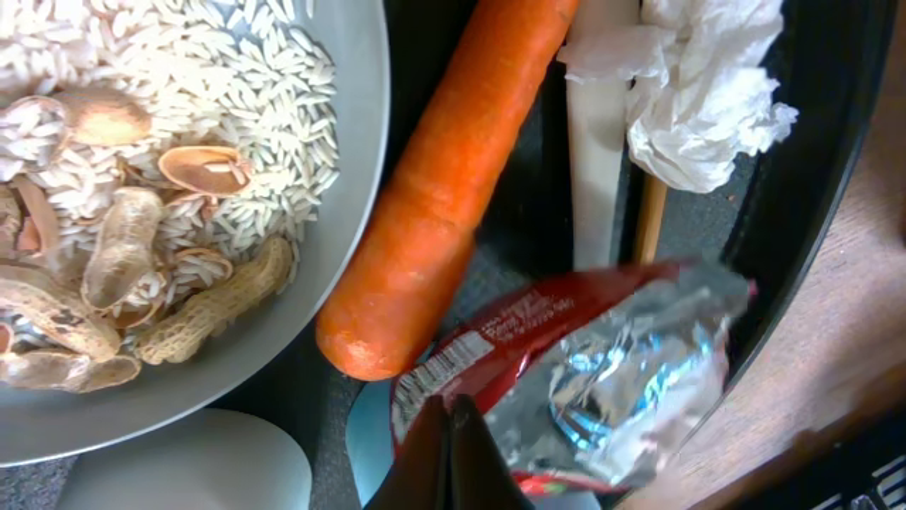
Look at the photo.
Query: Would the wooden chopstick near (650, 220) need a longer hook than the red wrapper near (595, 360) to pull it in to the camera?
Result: yes
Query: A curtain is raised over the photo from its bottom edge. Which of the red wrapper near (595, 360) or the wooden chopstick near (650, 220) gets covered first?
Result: the red wrapper
